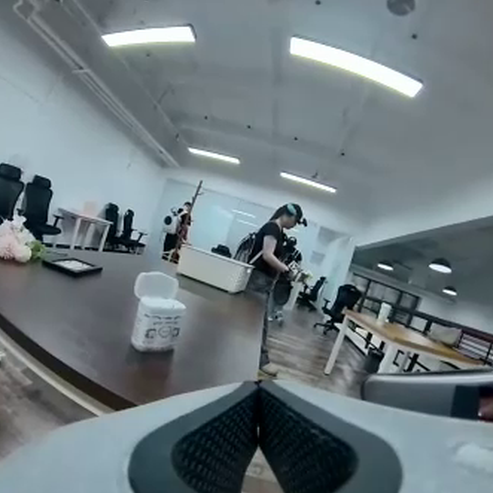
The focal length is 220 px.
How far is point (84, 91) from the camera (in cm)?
246.9
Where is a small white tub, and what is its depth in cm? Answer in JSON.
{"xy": [158, 319], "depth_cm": 30.9}
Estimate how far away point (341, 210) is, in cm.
527.1
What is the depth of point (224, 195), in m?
5.397
